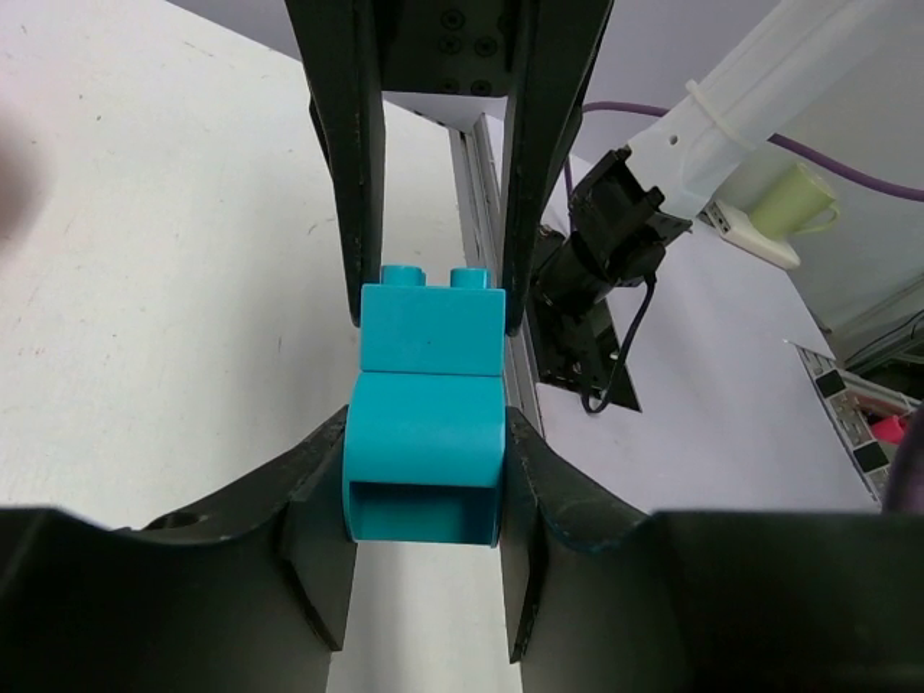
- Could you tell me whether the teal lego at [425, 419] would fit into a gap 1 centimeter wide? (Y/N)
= N
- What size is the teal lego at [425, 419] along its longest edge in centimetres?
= 5.7
